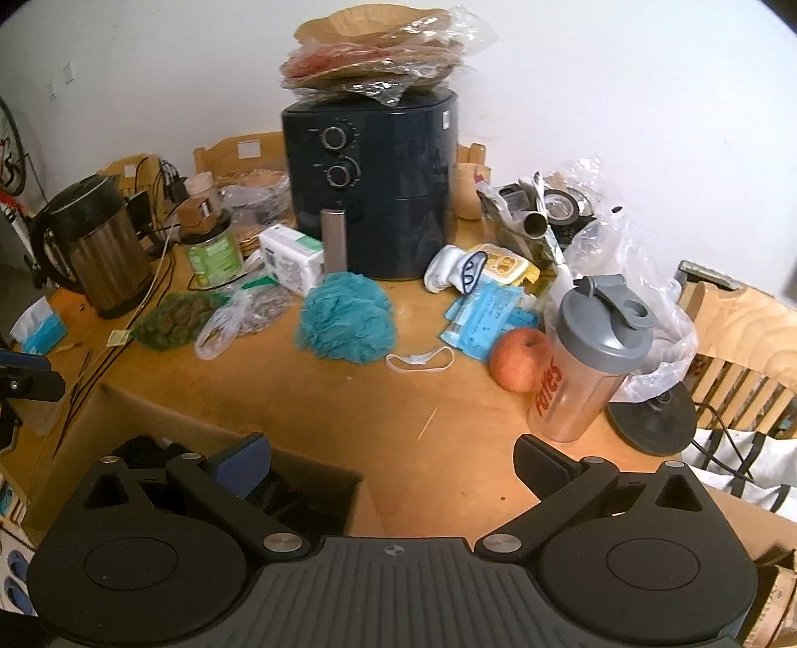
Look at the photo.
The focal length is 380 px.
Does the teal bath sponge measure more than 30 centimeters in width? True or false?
false
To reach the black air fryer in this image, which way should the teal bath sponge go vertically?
up
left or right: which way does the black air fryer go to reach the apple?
right
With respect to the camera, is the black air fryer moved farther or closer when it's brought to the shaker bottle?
closer
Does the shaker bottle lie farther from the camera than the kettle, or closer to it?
closer
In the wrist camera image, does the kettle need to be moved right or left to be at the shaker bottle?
right
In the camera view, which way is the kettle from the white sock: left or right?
left
